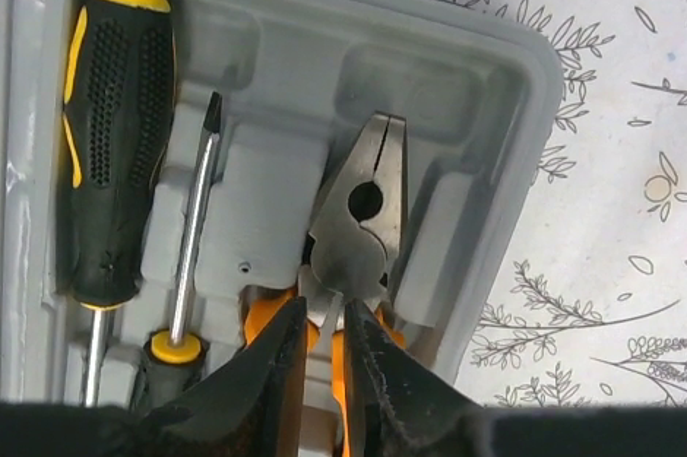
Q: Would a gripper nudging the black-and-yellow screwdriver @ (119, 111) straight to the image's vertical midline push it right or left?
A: right
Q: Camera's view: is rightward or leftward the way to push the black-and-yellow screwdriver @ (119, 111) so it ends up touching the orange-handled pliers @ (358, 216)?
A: rightward
